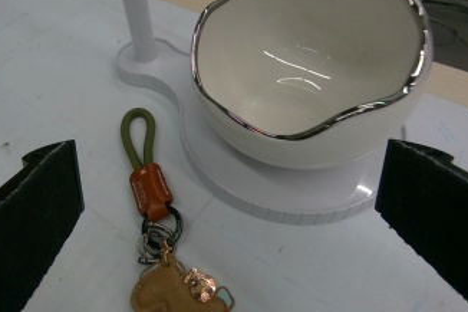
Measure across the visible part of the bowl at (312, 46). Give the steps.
Physical span ≈ 12.1 cm
Edge pixels: (191, 68), (428, 68)
Span in the image = 428 - 191 = 237 px
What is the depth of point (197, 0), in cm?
41.3
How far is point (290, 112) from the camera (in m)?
0.238
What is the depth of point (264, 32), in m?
0.226
